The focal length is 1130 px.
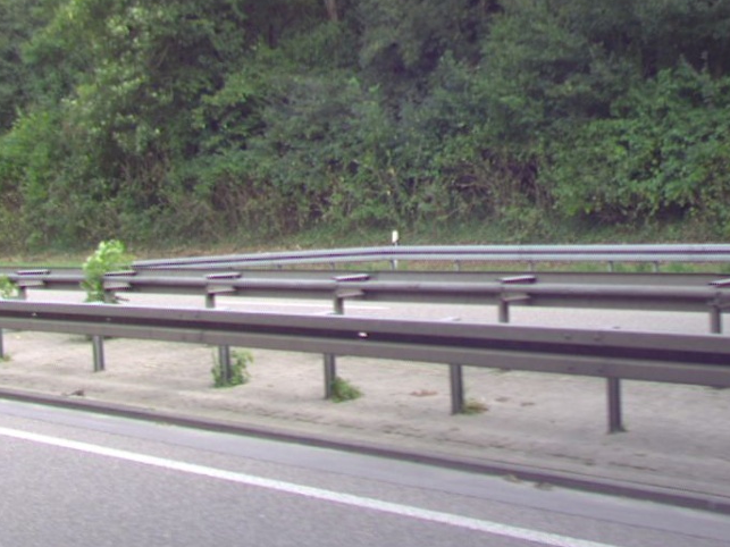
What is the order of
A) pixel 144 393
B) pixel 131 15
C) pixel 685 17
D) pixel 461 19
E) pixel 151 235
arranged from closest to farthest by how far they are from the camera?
1. pixel 144 393
2. pixel 685 17
3. pixel 461 19
4. pixel 131 15
5. pixel 151 235

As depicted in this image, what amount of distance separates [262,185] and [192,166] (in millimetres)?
4406

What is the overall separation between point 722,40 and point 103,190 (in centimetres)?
2294

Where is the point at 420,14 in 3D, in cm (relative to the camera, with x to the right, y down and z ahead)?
(162, -730, 3251)

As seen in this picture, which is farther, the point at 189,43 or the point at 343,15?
the point at 343,15

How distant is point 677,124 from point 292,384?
1807 centimetres

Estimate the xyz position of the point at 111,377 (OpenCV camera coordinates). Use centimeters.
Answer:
(-248, 98, 1127)

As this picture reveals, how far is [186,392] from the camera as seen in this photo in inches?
399

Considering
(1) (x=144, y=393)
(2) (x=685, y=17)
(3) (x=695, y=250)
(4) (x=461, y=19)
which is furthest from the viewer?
(4) (x=461, y=19)

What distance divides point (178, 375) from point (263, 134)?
25.6 metres

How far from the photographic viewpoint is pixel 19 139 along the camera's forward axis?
149 feet

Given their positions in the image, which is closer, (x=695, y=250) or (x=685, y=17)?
(x=695, y=250)

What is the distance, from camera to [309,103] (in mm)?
34714

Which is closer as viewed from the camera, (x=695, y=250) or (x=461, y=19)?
(x=695, y=250)

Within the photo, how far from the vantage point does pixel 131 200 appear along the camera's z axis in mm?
39608

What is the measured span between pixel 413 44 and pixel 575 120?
7.41 m

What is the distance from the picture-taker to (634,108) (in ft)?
86.7

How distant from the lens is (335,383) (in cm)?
915

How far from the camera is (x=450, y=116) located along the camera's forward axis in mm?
30787

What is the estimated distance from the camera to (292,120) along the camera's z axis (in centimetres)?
3638

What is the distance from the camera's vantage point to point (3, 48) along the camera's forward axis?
52.6m

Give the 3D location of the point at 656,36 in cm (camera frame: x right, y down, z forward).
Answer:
(698, -550, 2664)

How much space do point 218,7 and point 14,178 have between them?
41.6 ft
